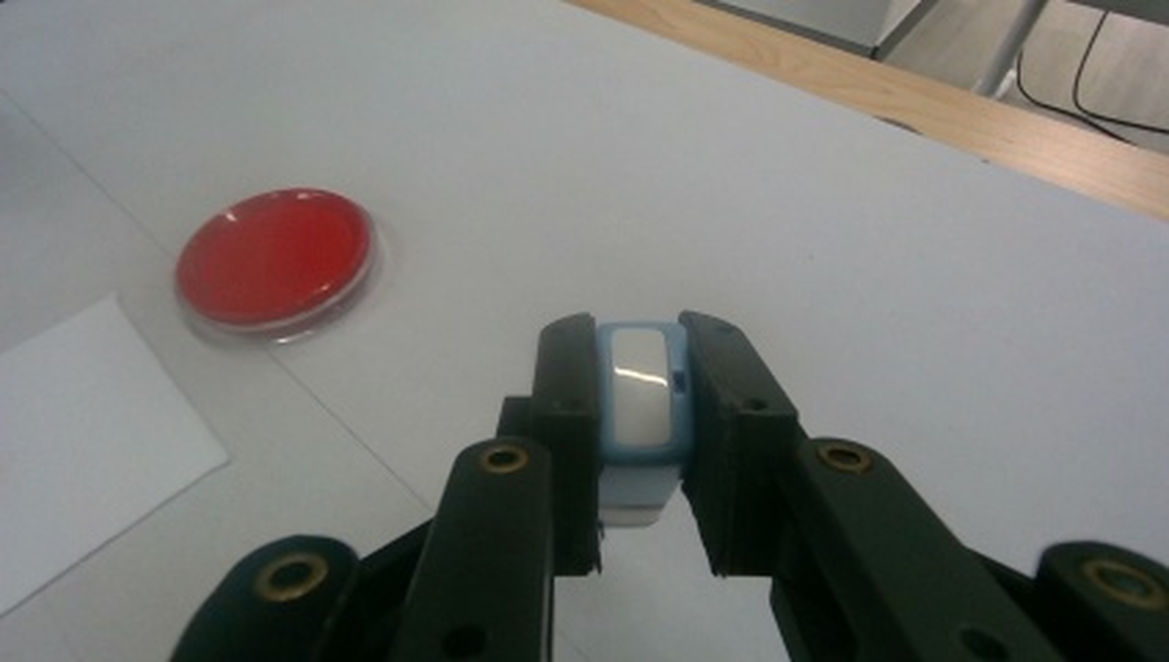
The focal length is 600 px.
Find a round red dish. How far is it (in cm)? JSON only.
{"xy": [274, 260], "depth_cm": 24.3}
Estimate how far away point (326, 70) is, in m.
0.362
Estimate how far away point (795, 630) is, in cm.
6.9
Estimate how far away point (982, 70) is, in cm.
148.2
